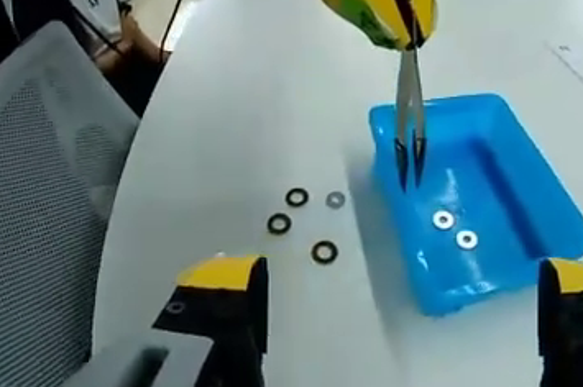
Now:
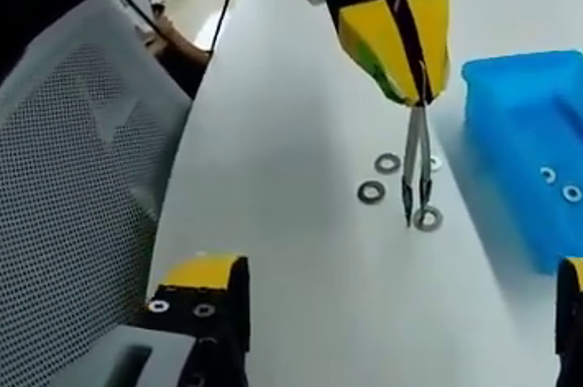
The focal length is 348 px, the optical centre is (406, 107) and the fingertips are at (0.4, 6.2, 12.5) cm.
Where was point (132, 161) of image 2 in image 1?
[85, 181]
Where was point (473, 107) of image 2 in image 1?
[379, 152]
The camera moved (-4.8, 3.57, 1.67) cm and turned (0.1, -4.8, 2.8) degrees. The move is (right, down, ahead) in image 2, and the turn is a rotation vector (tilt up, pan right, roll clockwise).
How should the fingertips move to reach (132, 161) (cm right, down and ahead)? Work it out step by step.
Match in image 1: (85, 181)
Lens distortion: too large to triangulate
Depth ≈ 23.1 cm
Right of the camera ≈ -23.8 cm
Down from the camera ≈ 4.7 cm
From the fingertips = (right, down, depth) - fingertips = (-23.8, 4.7, 23.1) - (0.4, 6.2, 12.5) = (-24.2, -1.5, 10.6) cm
Would the fingertips close on that exact spot? no
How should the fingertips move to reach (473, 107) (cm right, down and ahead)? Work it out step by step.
Match in image 1: (379, 152)
Lens distortion: small
Corrected for the turn = (379, 152) rotated by (-0.1, 4.8, -2.8) degrees = (410, 153)
Parallax in x = 410 - 473 = -63 px
Pixels from centre = 410 - 406 = 4 px
Depth = (focal length * move right - pixels from centre * move ahead) / parallax = (348 * (-4.8) - 4 * 1.67) / (-63) = (-1670.4 - 6.68) / (-63) = -1677.08 / (-63) = 26.6 cm
Right of the camera ≈ 5.3 cm
Down from the camera ≈ 0.0 cm
From the fingertips = (right, down, depth) - fingertips = (5.3, 0.0, 26.6) - (0.4, 6.2, 12.5) = (4.9, -6.2, 14.1) cm
Would the fingertips close on that exact spot? no
